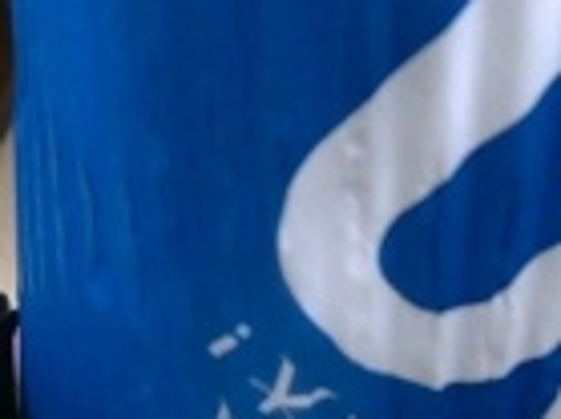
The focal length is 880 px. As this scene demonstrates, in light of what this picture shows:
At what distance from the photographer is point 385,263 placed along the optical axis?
1.92 inches

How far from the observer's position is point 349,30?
0.043 meters

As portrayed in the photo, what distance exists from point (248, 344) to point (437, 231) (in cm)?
1.4

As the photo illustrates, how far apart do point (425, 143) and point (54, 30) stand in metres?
0.022

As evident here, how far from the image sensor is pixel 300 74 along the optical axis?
0.147 feet

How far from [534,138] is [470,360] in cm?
1.5

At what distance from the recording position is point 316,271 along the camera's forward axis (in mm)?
50

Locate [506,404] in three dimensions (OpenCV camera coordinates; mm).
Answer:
(14, 12, 54)

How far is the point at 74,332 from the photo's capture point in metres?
0.060

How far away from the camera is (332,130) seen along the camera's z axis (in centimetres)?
4.6

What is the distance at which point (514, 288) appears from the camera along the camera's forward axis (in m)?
0.050

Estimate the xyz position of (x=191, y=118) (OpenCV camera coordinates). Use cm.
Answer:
(-0.5, -0.5, 4.8)

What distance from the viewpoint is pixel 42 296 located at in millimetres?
63

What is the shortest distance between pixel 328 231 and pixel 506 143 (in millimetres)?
10

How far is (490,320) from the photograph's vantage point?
0.051 m

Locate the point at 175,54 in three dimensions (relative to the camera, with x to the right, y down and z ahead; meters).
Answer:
(-0.006, -0.008, 0.046)
